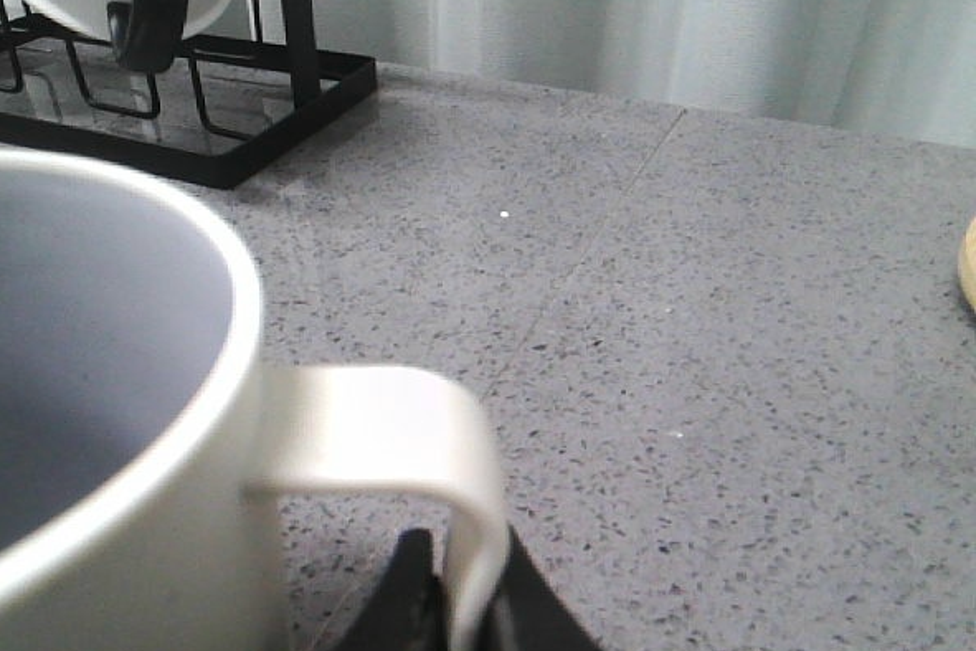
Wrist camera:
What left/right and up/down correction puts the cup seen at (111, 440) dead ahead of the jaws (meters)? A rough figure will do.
0.05 m left, 0.02 m up
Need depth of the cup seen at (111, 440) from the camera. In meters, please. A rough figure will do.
0.12 m
